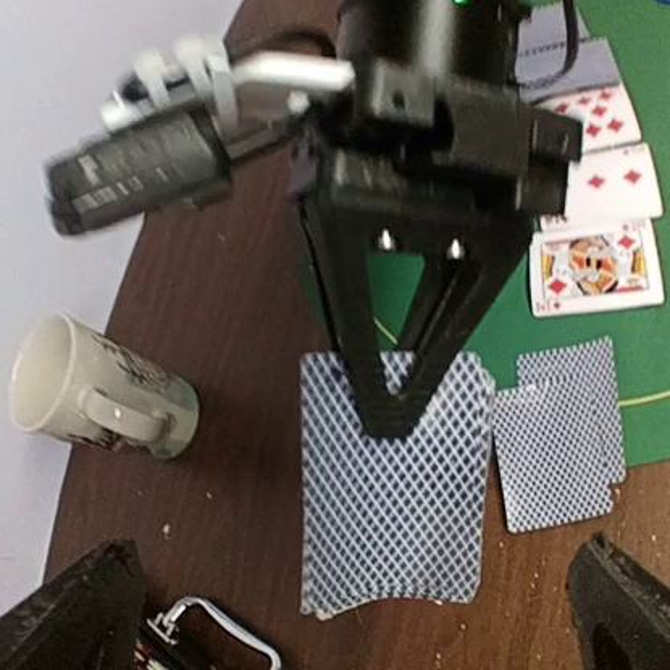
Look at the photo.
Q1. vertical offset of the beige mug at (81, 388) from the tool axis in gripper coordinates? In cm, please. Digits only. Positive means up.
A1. -10.7

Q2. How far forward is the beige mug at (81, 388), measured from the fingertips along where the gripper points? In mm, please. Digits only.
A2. 208

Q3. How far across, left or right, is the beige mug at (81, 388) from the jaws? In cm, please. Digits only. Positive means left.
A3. +18.4

